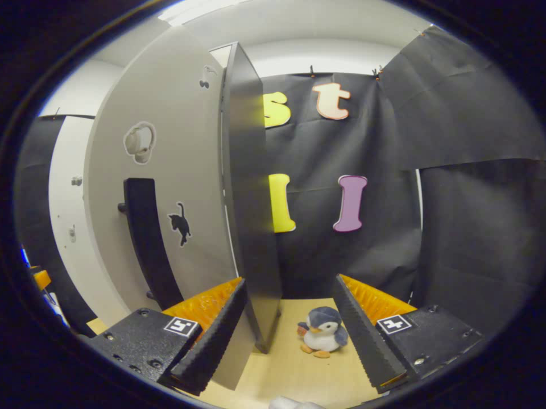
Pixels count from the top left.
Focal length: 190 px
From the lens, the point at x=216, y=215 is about 0.29 m away.
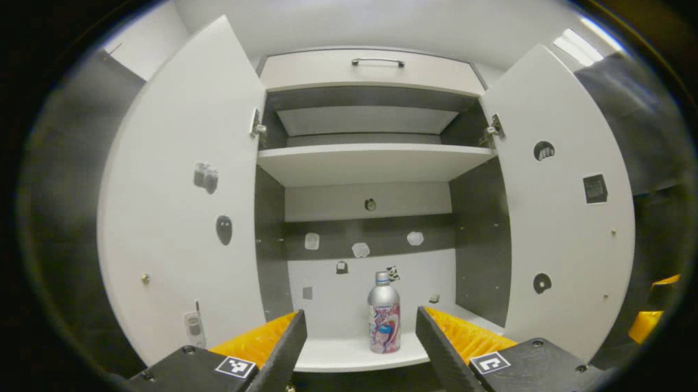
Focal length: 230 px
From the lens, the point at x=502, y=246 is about 0.36 m away.
